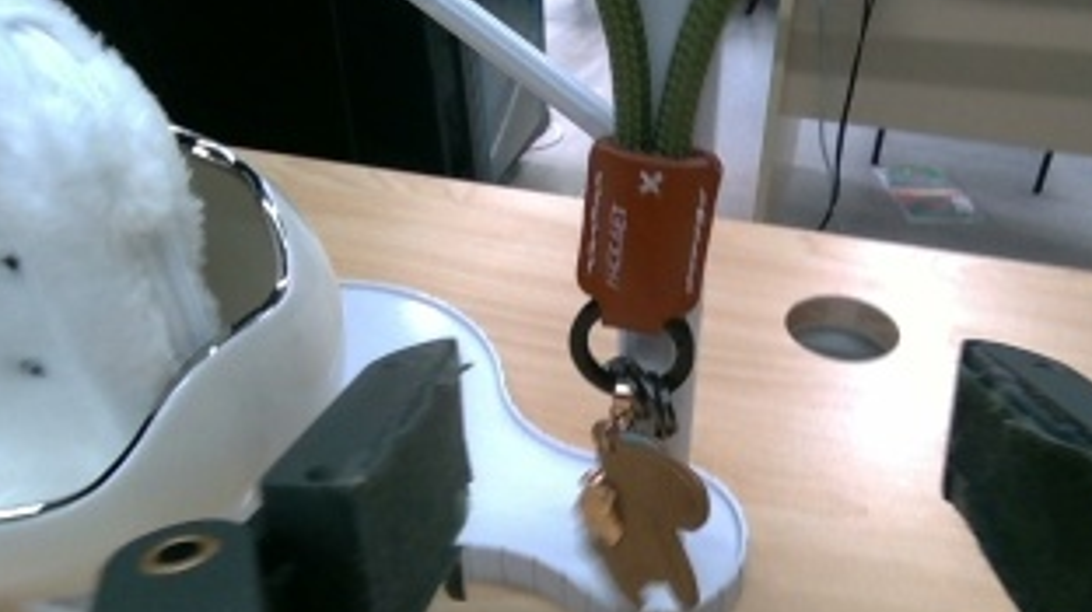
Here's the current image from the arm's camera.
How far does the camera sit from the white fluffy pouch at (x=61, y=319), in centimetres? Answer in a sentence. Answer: In this image, the depth of the white fluffy pouch at (x=61, y=319) is roughly 16.8 cm.
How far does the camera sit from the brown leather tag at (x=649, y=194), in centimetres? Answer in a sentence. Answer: In this image, the depth of the brown leather tag at (x=649, y=194) is roughly 13.7 cm.
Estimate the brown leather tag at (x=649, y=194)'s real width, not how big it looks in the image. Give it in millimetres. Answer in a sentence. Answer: The width across the brown leather tag at (x=649, y=194) works out to 24 mm.
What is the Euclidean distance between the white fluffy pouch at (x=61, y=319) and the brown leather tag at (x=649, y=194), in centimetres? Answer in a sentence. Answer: distance from the white fluffy pouch at (x=61, y=319) to the brown leather tag at (x=649, y=194) is roughly 13.6 cm
